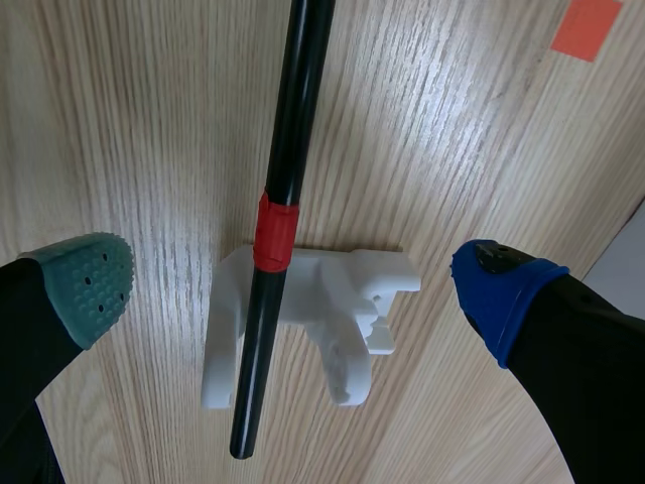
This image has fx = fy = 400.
Q: What's the range from the camera to the spot at pixel x=168, y=218?
A: ~0.154 meters
Q: For this image, is the black charging rod @ x=292, y=121 less than 0.048 meters away from the camera? (Y/N)
A: N
Q: Camera-to-spot at pixel x=529, y=199 range?
A: ~0.176 meters
